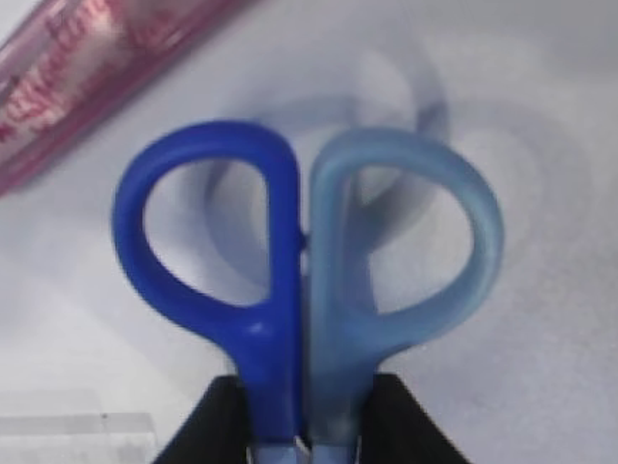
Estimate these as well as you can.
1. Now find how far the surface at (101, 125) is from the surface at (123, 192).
About 0.013 metres apart.
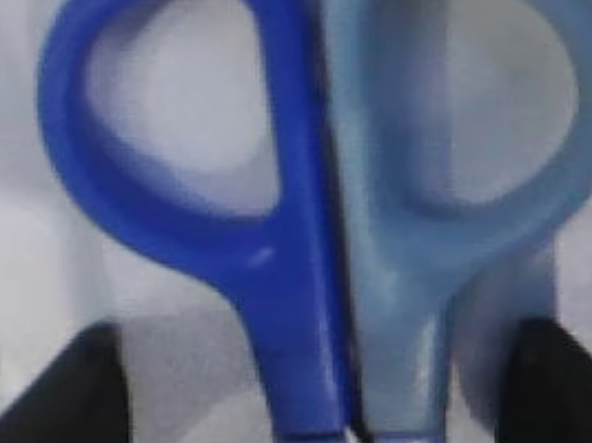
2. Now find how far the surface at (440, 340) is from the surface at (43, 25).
About 0.050 metres apart.
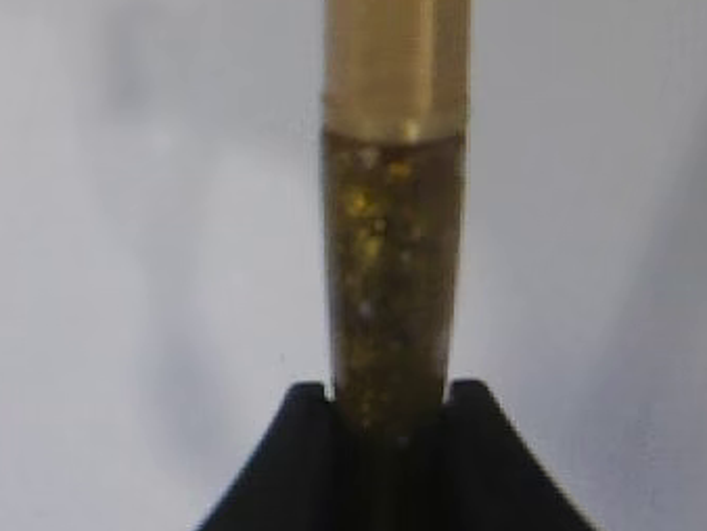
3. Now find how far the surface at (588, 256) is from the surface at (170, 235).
About 0.090 metres apart.
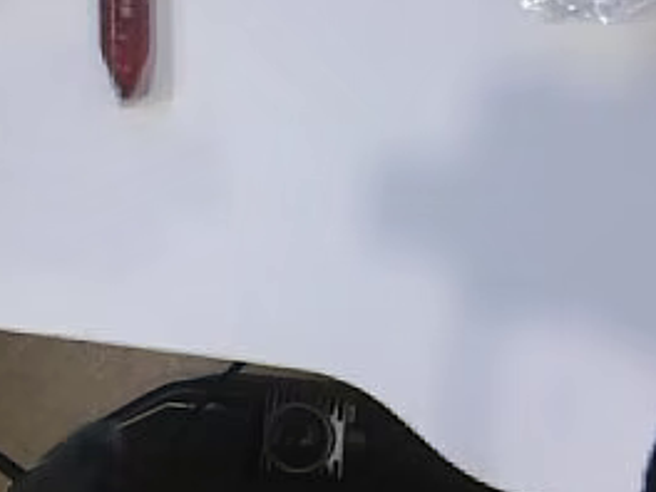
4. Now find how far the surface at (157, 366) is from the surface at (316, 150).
About 0.854 metres apart.
